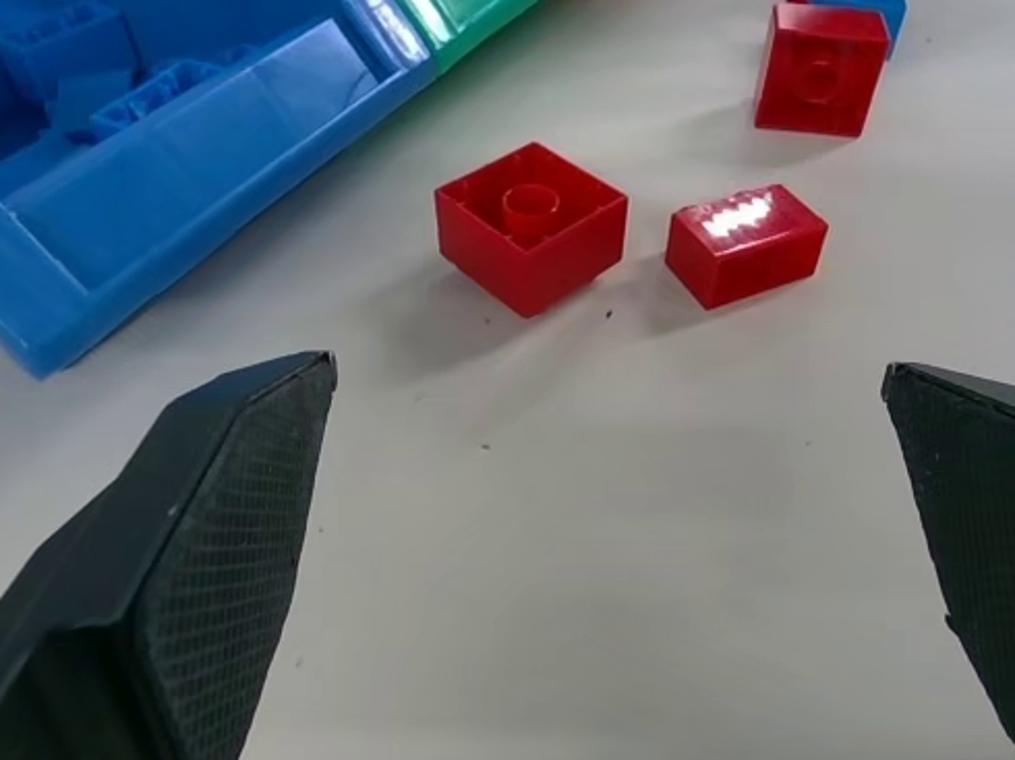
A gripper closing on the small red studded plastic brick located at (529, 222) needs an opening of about 39 mm.
